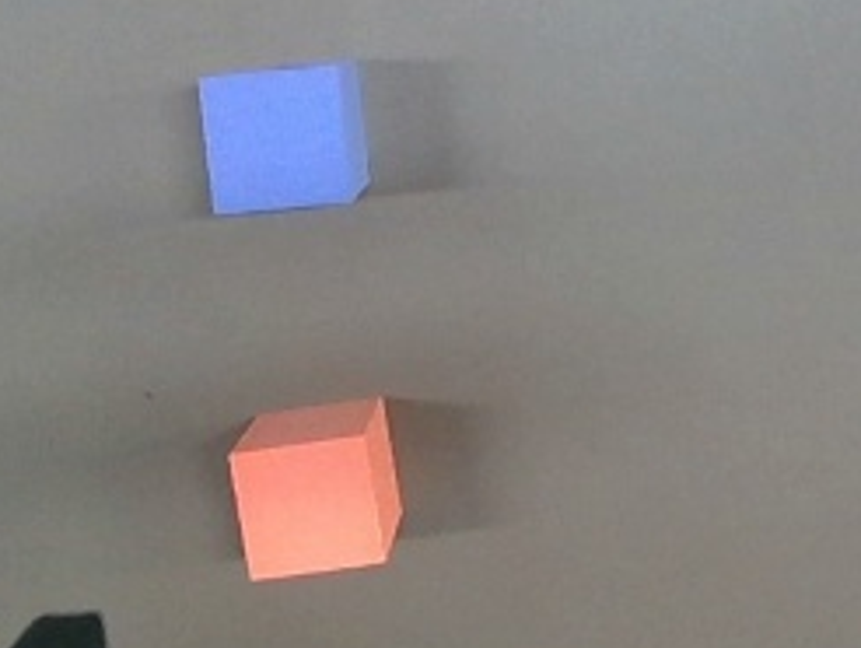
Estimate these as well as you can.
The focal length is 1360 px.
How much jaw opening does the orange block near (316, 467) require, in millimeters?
Around 71 mm across.

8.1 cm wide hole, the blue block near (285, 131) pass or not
Yep.

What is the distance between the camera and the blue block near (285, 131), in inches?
It's 22.7 in away.

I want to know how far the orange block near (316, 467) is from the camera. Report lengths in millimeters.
Looks like 601 mm.

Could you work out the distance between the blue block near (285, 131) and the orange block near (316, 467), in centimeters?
~15.1 cm

